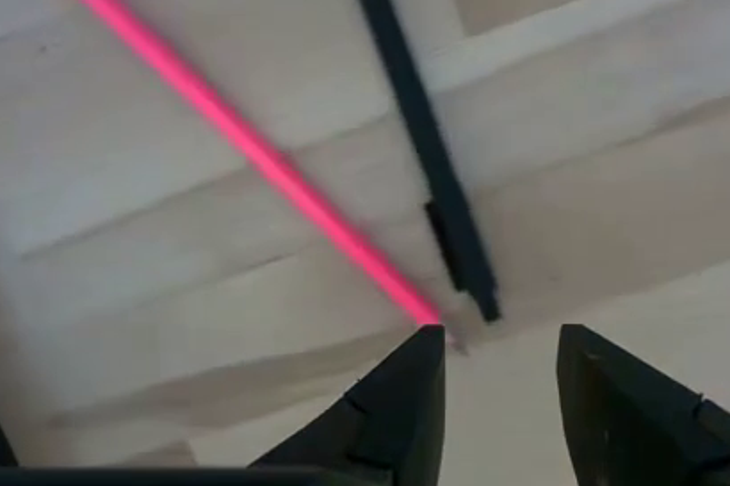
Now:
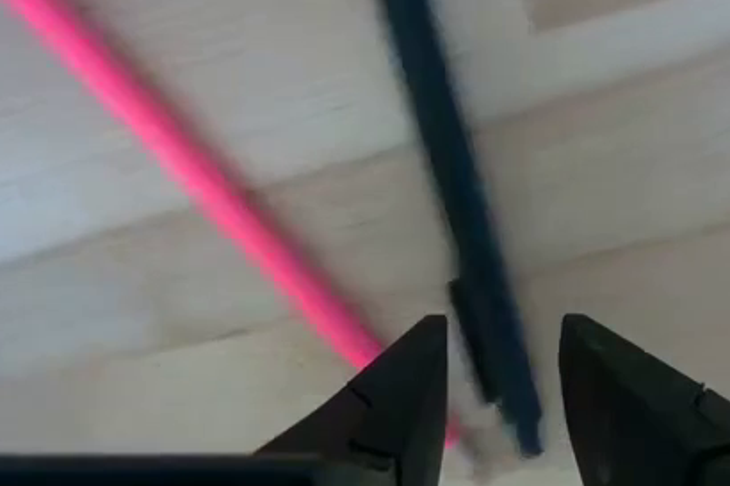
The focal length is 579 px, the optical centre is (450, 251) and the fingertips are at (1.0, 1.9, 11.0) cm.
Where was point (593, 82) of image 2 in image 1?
[506, 64]
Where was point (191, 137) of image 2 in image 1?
[243, 118]
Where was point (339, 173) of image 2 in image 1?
[346, 137]
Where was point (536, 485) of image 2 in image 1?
[505, 357]
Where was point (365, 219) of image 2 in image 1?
[365, 166]
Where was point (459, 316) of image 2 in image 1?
[433, 229]
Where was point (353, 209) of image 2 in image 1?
[357, 160]
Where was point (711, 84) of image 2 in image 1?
[578, 60]
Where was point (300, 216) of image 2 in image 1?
[321, 168]
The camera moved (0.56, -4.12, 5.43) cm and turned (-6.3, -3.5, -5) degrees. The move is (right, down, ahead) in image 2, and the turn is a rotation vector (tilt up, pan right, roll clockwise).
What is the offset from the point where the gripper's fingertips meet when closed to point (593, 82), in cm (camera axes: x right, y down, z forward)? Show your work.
In image 1: (506, 64)
Lens distortion: small
Without the rotation = (506, 64) rotated by (6.3, 3.5, 5) degrees = (565, -4)
Shift in y = -4 - 82 = -86 px
Pixels from centre = -4 - 251 = -255 px
Depth = (focal length * move down - pixels from centre * move ahead) / shift = (579 * (-4.12) - (-255) * 5.43) / (-86) = (-2385.48 - (-1384.65)) / (-86) = -1000.83 / (-86) = 11.6 cm
Right of the camera = (x - centre x) * depth / focal length = (593 - 450) * 11.6 / 579 = 2.9 cm
Down from the camera = (y - centre y) * depth / focal length = (82 - 251) * 11.6 / 579 = -3.4 cm
Offset = (right, down, depth) - fingertips = (2.9, -3.4, 11.6) - (1.0, 1.9, 11.0) = (1.9, -5.3, 0.6) cm
Is that point where the fingertips would close? no
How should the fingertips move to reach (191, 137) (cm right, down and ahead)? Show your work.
In image 1: (243, 118)
Lens distortion: small
Without the rotation = (243, 118) rotated by (6.3, 3.5, 5) degrees = (291, 36)
Shift in y = 36 - 137 = -101 px
Pixels from centre = 36 - 251 = -215 px
Depth = (focal length * move down - pixels from centre * move ahead) / shift = (579 * (-4.12) - (-215) * 5.43) / (-101) = (-2385.48 - (-1167.45)) / (-101) = -1218.03 / (-101) = 12.1 cm
Right of the camera = (x - centre x) * depth / focal length = (191 - 450) * 12.1 / 579 = -5.4 cm
Down from the camera = (y - centre y) * depth / focal length = (137 - 251) * 12.1 / 579 = -2.4 cm
Offset = (right, down, depth) - fingertips = (-5.4, -2.4, 12.1) - (1.0, 1.9, 11.0) = (-6.4, -4.3, 1.1) cm
Is that point where the fingertips would close? no
